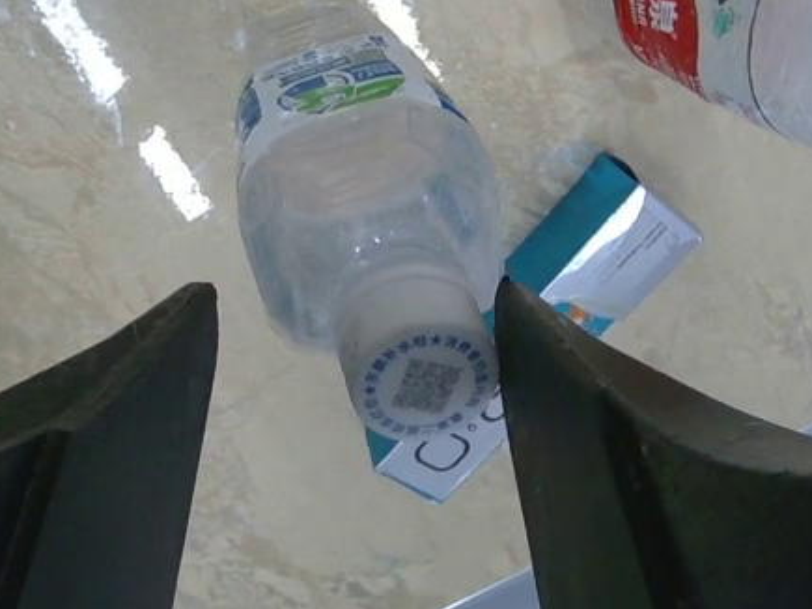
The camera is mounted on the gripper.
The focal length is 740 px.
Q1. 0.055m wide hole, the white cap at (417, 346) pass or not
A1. Yes.

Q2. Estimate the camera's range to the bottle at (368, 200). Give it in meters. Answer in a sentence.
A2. It's about 0.157m away.

